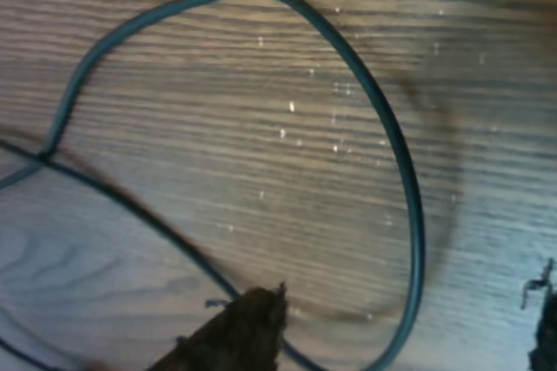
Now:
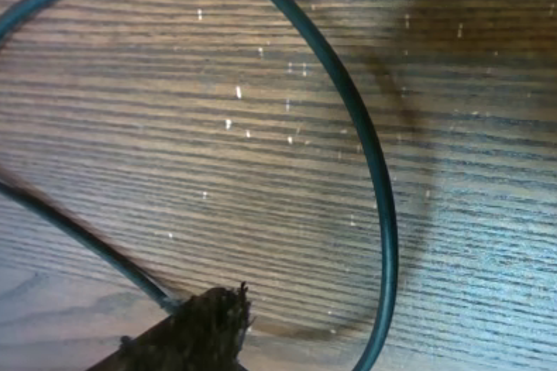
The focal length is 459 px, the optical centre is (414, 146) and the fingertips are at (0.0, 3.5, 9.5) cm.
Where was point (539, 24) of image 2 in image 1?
[551, 54]
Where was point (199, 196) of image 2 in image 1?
[257, 196]
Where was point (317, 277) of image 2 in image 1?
[357, 268]
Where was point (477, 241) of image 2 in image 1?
[496, 240]
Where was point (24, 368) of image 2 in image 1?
[105, 339]
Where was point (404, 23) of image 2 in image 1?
[433, 51]
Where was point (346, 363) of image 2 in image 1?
[379, 345]
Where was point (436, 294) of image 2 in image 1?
[461, 286]
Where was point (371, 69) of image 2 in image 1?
[404, 90]
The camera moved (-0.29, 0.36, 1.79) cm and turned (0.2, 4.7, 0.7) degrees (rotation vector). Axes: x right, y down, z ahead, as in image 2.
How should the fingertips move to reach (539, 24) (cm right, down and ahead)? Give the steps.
Same point in image 1: (551, 54)
Lens distortion: small
Corrected for the turn = (551, 54) rotated by (-0.2, -4.7, -0.7) degrees = (510, 56)
Disparity in y = 56 - 24 = 32 px
Pixels from centre = 56 - 146 = -90 px
Depth = (focal length * move down - pixels from centre * move ahead) / disparity = (459 * 0.36 - (-90) * 1.79) / 32 = (165.24 - (-161.1)) / 32 = 326.34 / 32 = 10.2 cm
Right of the camera = (x - centre x) * depth / focal length = (539 - 414) * 10.2 / 459 = 2.8 cm
Down from the camera = (y - centre y) * depth / focal length = (24 - 146) * 10.2 / 459 = -2.7 cm
Offset = (right, down, depth) - fingertips = (2.8, -2.7, 10.2) - (0.0, 3.5, 9.5) = (2.8, -6.2, 0.7) cm
Would closing now pinch that exact spot? no
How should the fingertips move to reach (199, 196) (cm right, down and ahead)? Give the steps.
Same point in image 1: (257, 196)
Lens distortion: small, but the point shifts too little to triangulate reliably
Depth by eye ~ 14.5 cm
Right of the camera = (x - centre x) * depth / focal length = (199 - 414) * 14.5 / 459 = -6.8 cm
Down from the camera = (y - centre y) * depth / focal length = (196 - 146) * 14.5 / 459 = 1.6 cm
Offset = (right, down, depth) - fingertips = (-6.8, 1.6, 14.5) - (0.0, 3.5, 9.5) = (-6.8, -1.9, 5.0) cm
Would closing now pinch that exact spot? no
